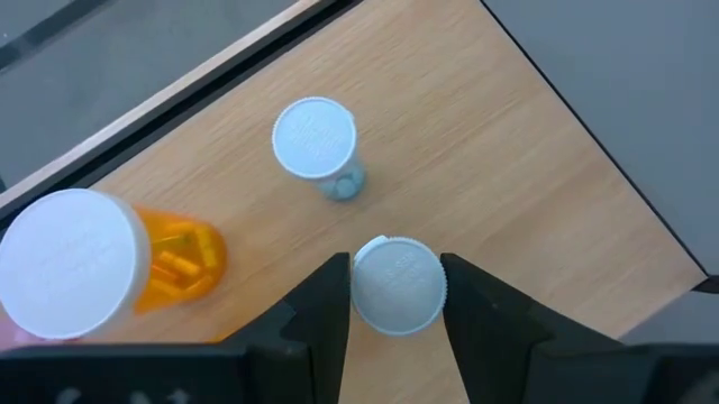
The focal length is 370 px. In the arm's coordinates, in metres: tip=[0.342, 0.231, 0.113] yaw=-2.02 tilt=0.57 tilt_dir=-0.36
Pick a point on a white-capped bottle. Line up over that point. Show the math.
White-capped bottle: pixel (396, 286)
Spot straight below the gripper: (396, 268)
Offset right in the image ≈ -0.001 m
Offset up in the image ≈ -0.005 m
Image right, in the arm's axes = (cos(yaw), sin(yaw)) = (cos(-2.02), sin(-2.02)) = (-0.434, -0.901)
Image up, in the arm's axes = (-sin(yaw), cos(yaw)) = (0.901, -0.434)
Move = offset right * image right + offset up * image up = -0.001 * (-0.434, -0.901) + (-0.005) * (0.901, -0.434) = (-0.004, 0.003) m
New position = tip + move = (0.342, 0.231) + (-0.004, 0.003) = (0.338, 0.234) m
Length of the move = sqrt((-0.004)^2 + 0.003^2) = 0.005 m
Lined up to begin with (within 0.02 m)? 0.005 < 0.02, so yes
